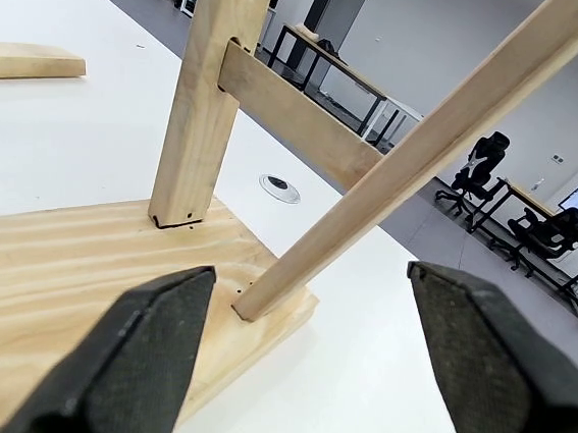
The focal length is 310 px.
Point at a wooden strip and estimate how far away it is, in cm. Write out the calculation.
Location: (302, 118)
Edges: (279, 135), (307, 98)
Apparent span = √((307 - 279)² + (135 - 98)²) = 46 px
Actual span ≈ 2.3 cm
Depth = focal length × actual span / apparent span = 310 × 2.3 / 46 = 15.5 cm
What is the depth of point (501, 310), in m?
0.063
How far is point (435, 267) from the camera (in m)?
0.089
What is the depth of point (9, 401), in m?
0.108
